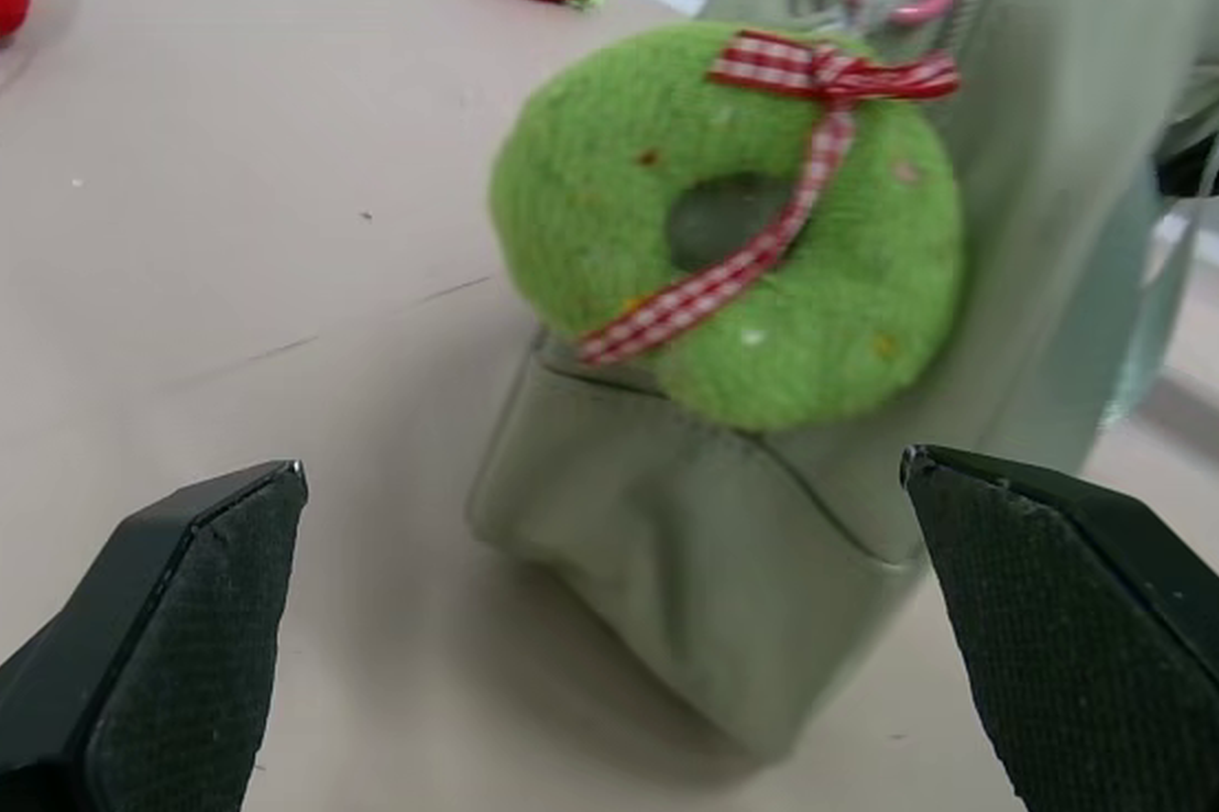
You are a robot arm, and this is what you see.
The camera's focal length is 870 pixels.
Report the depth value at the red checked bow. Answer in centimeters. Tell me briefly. It's 12.3 centimeters away.
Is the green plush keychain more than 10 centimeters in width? No.
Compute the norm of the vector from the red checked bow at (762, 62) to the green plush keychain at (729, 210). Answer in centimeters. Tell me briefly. Roughly 2.2 centimeters in a straight line.
